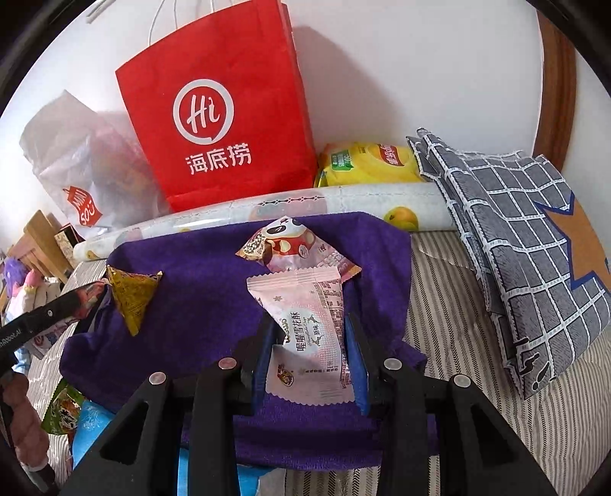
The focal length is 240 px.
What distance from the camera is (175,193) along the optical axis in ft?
0.968

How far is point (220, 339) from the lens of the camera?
0.180m

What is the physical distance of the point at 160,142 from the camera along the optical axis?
0.235m

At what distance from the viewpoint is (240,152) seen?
9.66 inches

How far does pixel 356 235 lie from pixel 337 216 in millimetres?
27

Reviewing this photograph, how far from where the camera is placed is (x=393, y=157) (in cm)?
28.9

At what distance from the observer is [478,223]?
159 mm

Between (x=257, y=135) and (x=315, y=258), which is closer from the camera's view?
(x=315, y=258)

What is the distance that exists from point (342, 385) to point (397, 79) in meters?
0.374

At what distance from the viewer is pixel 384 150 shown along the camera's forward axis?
299 millimetres

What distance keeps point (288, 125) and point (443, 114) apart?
0.851 feet

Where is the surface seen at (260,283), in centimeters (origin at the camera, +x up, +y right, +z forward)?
(-1.1, -2.4, 10.9)

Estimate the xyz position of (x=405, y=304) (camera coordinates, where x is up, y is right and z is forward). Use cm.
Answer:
(-3.2, 6.8, 15.8)

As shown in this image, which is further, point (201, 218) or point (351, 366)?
point (201, 218)

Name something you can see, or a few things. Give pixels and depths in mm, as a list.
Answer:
- panda snack (290,244): 179 mm
- pink nougat packet (309,335): 96 mm

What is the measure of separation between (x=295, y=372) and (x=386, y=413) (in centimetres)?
4.7

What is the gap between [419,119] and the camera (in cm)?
29.4

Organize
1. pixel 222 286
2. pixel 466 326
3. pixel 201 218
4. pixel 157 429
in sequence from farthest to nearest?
pixel 201 218 > pixel 222 286 > pixel 466 326 > pixel 157 429
